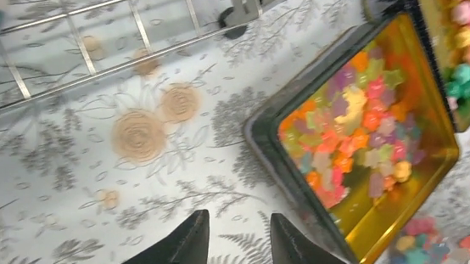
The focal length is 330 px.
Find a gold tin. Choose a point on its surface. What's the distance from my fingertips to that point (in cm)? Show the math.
Where the fingertips would meet: at (238, 219), depth ≈ 14.9 cm
Gold tin: at (360, 224), depth ≈ 35.2 cm
Ahead = object depth - fingertip depth = 35.2 - 14.9 = 20.3 cm
Right of the fingertips ≈ 12.8 cm
Down from the fingertips ≈ 3.0 cm
Straight-line distance = √(ahead² + right² + down²) = √(20.3² + 12.8² + 3.0²) = 24.2 cm
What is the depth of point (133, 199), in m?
0.257
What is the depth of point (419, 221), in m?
0.388
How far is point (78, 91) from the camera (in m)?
0.230
